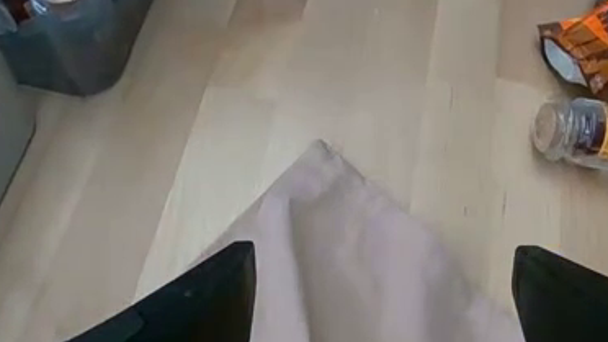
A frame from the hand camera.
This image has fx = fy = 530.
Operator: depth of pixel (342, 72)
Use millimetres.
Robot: 356 millimetres.
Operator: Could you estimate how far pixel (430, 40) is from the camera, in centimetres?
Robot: 37.2 centimetres.
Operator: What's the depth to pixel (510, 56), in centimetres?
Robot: 37.0 centimetres.
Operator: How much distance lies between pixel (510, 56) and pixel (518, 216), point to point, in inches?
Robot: 4.8 inches.
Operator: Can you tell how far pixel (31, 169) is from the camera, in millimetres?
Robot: 313 millimetres.
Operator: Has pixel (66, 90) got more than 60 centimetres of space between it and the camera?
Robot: No.
